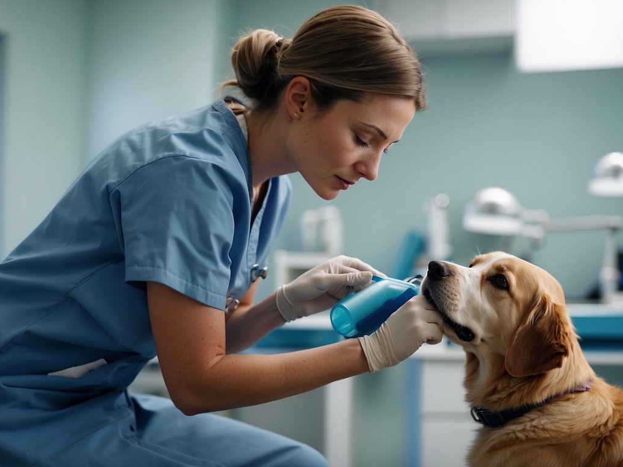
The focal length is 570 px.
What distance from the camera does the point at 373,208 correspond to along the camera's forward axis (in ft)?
9.41

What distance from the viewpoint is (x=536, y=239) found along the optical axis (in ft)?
7.83

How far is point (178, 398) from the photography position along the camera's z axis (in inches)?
34.9

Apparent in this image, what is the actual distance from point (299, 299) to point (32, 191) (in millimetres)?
1810

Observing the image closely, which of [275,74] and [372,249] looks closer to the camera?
[275,74]

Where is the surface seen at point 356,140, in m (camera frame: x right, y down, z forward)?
(0.08, -0.17, 1.02)

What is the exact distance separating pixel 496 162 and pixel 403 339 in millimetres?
1993

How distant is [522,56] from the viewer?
7.82 ft

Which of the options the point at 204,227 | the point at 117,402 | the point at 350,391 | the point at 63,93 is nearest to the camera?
the point at 204,227

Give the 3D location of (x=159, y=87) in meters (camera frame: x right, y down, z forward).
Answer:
(-0.75, -0.72, 2.79)

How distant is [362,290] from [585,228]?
1601 mm

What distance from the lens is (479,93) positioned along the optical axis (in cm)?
276

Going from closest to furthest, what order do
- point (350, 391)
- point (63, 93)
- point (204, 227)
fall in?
point (204, 227) < point (350, 391) < point (63, 93)

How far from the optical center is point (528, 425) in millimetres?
1019

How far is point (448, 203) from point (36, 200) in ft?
6.26

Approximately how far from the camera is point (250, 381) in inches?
34.8

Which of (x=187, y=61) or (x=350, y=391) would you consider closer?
(x=350, y=391)

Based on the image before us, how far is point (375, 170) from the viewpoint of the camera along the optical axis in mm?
1079

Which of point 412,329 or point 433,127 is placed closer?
point 412,329

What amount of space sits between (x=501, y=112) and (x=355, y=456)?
1813 millimetres

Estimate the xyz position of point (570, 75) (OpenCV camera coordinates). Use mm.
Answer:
(1210, -739, 2667)

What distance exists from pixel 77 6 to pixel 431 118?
1.83 m

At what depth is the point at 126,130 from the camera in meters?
2.82
